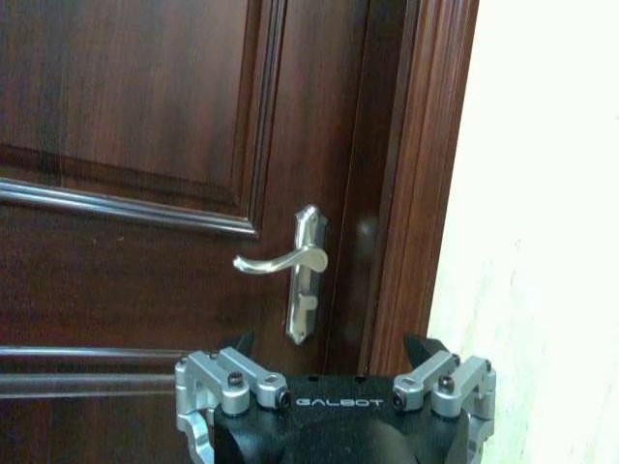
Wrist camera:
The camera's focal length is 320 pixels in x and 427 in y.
### Judging from the image, how far is the surface at (x=580, y=98) from the surface at (x=80, y=171)? Report lengths in mm.
642 millimetres

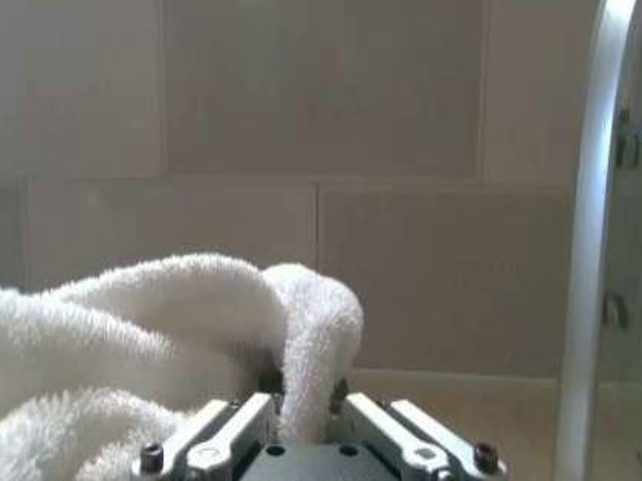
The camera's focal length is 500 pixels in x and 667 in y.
### Judging from the image, how far is the surface at (x=175, y=397) from the surface at (x=353, y=150)? Report lengths in mm.
769 millimetres

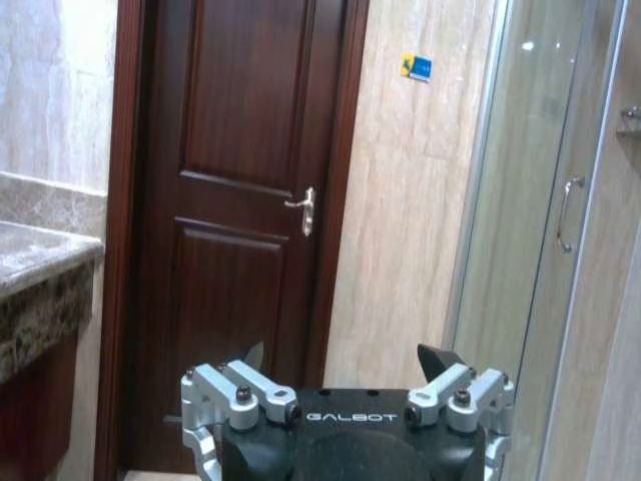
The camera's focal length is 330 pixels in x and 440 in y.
### Judging from the image, how far is the surface at (x=81, y=81) from the surface at (x=468, y=117)? Report lengths in mm.
1391 millimetres

